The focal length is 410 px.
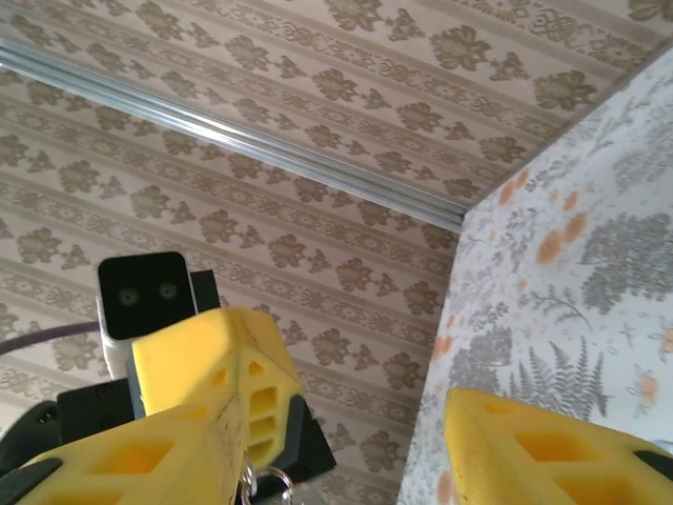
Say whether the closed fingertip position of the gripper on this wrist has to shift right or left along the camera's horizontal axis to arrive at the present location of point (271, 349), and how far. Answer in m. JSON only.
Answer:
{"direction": "left", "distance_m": 0.023}

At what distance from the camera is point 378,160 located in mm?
765

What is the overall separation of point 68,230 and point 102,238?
5.9cm

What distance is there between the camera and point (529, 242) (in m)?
0.491

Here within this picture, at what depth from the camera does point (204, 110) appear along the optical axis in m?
0.789

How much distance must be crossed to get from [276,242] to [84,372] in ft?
1.266

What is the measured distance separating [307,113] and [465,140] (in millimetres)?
264

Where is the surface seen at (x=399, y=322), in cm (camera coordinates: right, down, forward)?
(11.2, 13.2, 77.2)

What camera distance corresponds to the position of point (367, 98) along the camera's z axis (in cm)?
61.7

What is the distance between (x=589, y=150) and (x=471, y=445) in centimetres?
45.4

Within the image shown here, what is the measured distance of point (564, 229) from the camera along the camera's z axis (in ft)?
1.407

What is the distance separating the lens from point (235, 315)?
126 mm

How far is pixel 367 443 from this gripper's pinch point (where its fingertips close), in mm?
680

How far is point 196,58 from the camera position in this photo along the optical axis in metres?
0.650

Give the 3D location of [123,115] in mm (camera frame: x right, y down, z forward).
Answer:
(-425, -269, 801)

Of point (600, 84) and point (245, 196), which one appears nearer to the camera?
point (600, 84)

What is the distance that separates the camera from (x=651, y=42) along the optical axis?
0.406 meters

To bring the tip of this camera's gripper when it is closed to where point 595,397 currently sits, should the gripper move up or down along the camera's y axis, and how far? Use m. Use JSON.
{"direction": "down", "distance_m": 0.075}

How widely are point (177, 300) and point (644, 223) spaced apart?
1.142ft

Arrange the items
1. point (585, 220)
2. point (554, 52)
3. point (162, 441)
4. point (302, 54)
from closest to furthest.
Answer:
point (162, 441), point (585, 220), point (554, 52), point (302, 54)

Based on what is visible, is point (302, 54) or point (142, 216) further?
point (142, 216)

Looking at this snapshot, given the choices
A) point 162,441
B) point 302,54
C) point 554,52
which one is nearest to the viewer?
point 162,441

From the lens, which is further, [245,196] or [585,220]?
[245,196]

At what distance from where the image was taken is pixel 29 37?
739 mm

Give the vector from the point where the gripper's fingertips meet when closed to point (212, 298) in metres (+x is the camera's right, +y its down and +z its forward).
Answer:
(-0.069, -0.011, 0.126)

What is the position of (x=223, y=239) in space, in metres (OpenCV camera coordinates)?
(-0.216, -0.024, 0.765)

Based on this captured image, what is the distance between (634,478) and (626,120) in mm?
436
